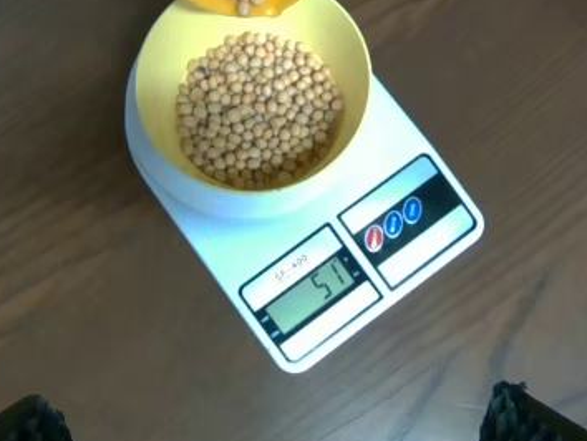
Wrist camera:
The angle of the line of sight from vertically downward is 11 deg.
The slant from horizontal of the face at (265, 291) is 6 deg.
